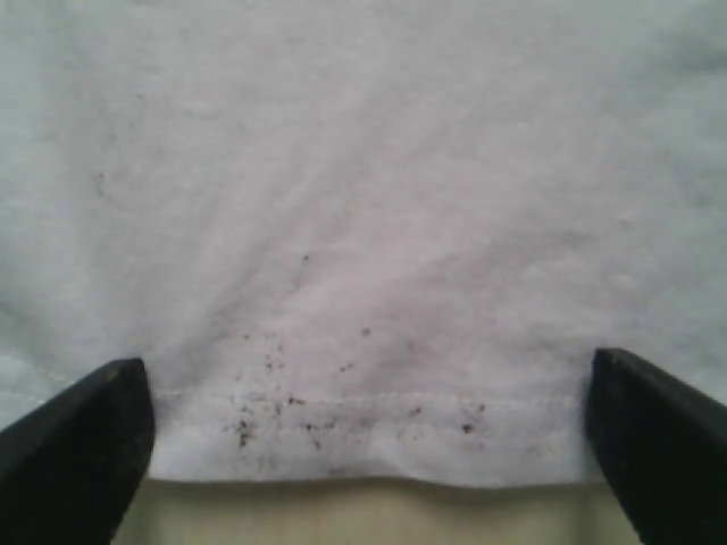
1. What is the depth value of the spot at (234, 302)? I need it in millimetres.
119
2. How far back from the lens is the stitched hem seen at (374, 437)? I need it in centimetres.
12.0
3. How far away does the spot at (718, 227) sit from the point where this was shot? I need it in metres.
0.121
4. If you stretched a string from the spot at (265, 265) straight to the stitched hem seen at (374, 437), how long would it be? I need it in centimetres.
4.4
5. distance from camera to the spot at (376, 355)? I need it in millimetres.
120
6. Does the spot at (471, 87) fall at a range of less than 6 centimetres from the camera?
no
